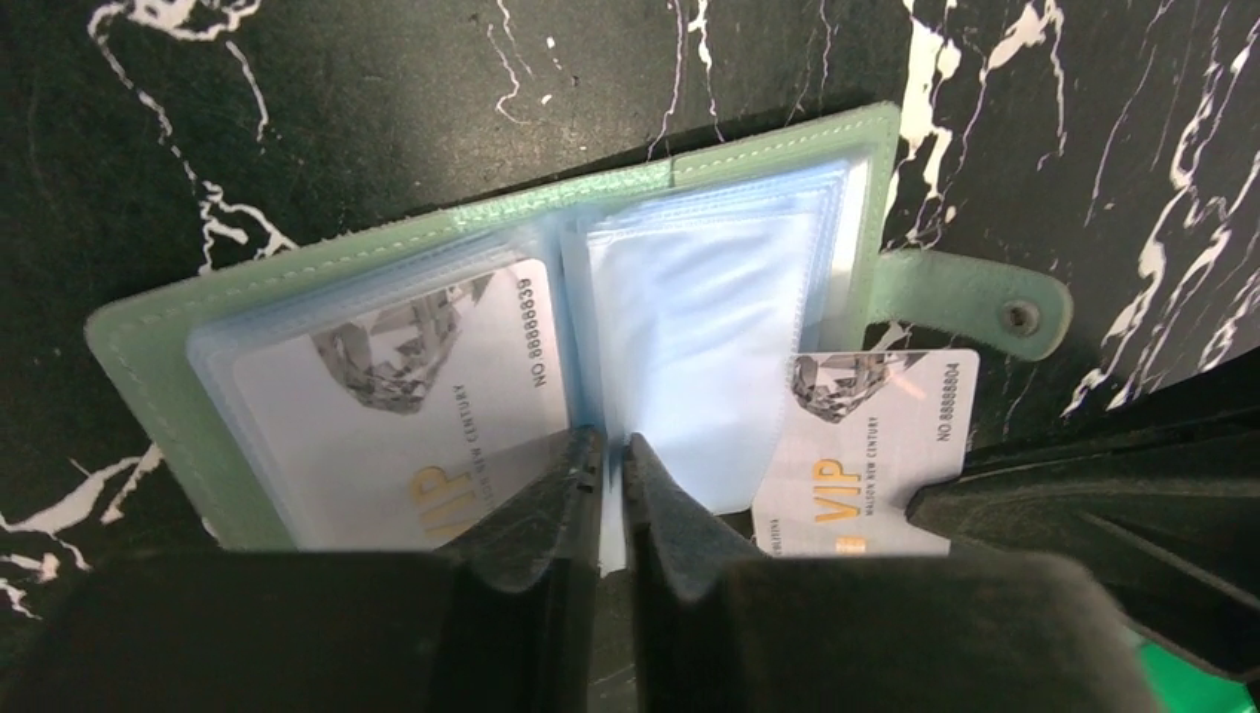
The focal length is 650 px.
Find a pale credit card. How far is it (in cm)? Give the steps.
Pixel: (877, 419)
Opposite edges: (776, 453), (965, 453)
Size in pixels = 965 - 776 = 189 px
Real size ≈ 4.5 cm
Depth = focal length × real size / size in pixels = 650 × 4.5 / 189 = 15.5 cm
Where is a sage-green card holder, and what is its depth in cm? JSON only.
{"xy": [684, 256], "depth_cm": 12.9}
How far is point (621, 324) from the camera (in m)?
0.131
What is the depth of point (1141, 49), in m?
0.179
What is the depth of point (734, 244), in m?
0.132
